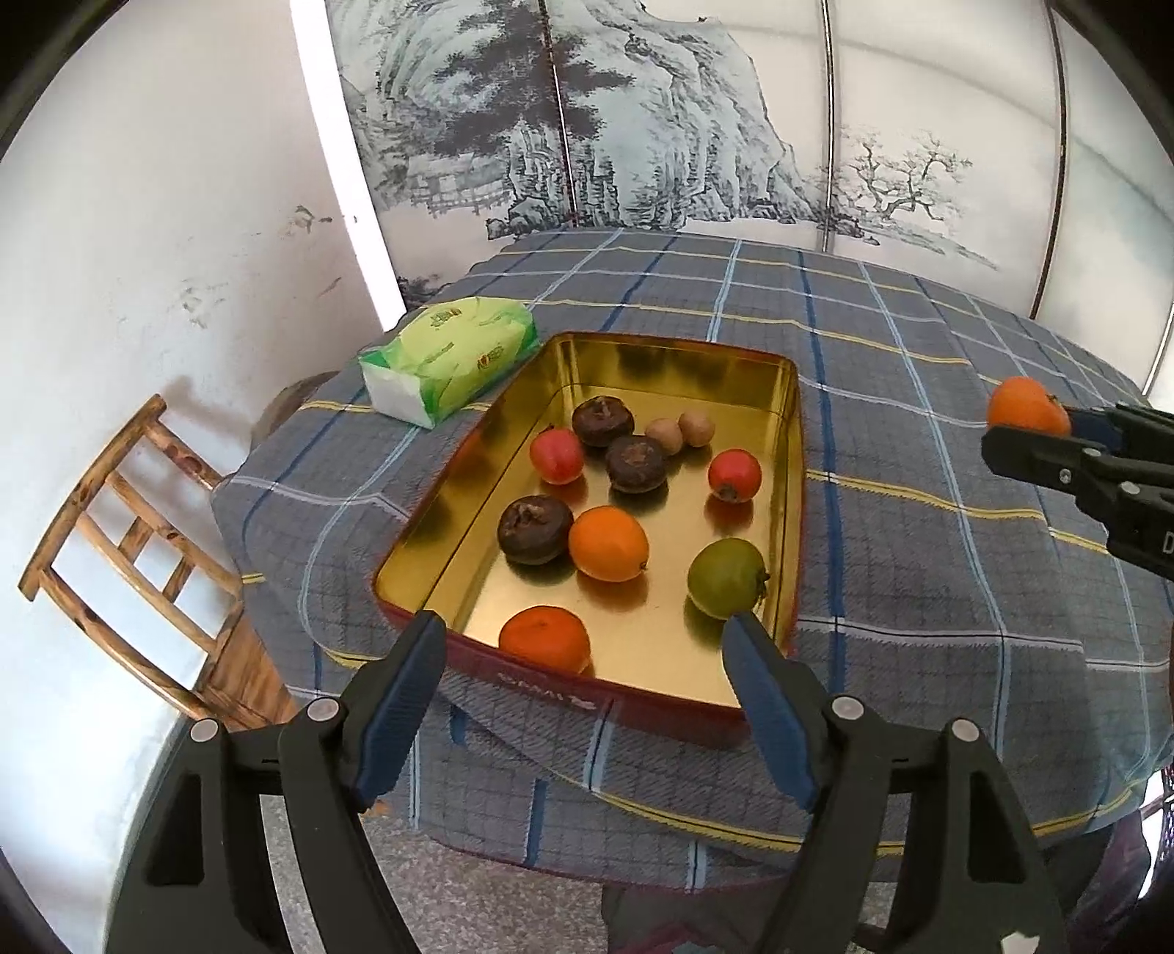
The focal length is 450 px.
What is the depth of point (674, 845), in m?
0.171
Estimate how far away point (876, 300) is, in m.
0.453
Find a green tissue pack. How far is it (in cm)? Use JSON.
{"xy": [458, 346], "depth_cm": 32.7}
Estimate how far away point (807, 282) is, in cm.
49.0
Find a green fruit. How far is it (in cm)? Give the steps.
Location: (727, 574)
Opposite edges: (688, 592), (765, 563)
Apparent span = √((765 − 688)² + (592 − 563)²) = 82 px
Physical span ≈ 3.7 cm
Distance from the camera = focal length × physical span / apparent span = 450 × 3.7 / 82 = 20.3 cm
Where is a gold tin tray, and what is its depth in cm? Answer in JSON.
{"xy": [654, 650], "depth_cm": 20.3}
